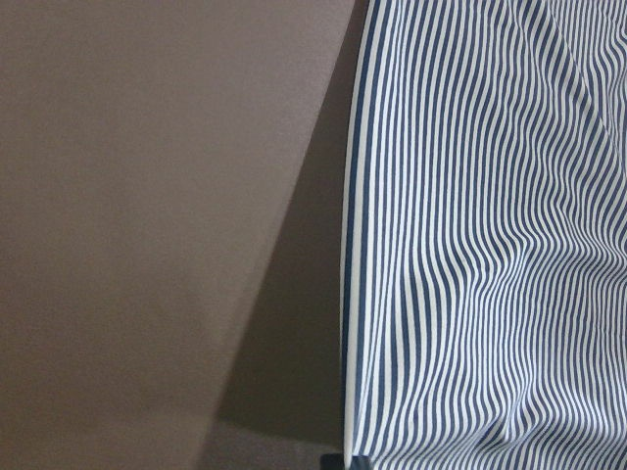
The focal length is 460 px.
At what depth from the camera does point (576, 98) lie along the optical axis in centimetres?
30.3

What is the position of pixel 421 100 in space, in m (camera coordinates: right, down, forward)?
(0.061, -0.078, 0.259)

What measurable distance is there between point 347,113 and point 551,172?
149mm

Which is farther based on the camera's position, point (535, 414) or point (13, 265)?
point (535, 414)

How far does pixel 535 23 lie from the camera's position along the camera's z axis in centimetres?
29.8

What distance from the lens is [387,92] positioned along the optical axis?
0.813 feet

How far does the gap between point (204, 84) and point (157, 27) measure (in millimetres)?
31

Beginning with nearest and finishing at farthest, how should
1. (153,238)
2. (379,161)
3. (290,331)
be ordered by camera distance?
1. (153,238)
2. (290,331)
3. (379,161)

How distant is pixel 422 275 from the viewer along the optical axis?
0.240 m

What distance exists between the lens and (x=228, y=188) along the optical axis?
204 millimetres

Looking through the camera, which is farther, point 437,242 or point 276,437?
point 437,242

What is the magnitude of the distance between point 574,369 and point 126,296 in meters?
0.262

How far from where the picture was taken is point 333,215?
0.740 ft

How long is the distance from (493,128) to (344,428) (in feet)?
0.659

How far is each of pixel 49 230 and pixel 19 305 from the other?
0.094 ft

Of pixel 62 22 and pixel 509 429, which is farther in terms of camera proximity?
pixel 509 429

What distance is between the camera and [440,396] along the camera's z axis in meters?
0.232

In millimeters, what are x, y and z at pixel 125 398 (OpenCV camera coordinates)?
(-72, 62, 175)

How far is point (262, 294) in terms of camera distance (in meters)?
0.205

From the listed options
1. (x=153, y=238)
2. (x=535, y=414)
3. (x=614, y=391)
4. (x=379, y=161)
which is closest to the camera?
(x=153, y=238)

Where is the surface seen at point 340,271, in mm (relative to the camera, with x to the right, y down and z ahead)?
(13, 16, 220)

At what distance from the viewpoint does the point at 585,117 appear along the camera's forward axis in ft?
0.998

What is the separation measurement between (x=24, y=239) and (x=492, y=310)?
231 millimetres
